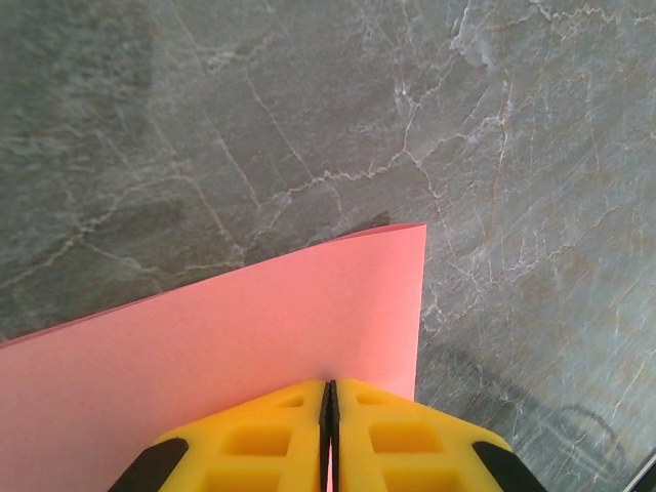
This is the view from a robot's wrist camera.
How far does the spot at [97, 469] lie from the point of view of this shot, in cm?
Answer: Around 6.5 cm.
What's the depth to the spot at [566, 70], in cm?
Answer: Around 10.5 cm.
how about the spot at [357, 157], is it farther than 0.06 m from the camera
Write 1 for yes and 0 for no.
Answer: 1
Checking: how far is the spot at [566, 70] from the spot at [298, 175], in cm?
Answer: Around 8.3 cm.
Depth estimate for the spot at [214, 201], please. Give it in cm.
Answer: Around 6.4 cm.
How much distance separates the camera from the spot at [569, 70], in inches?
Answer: Around 4.2 in.
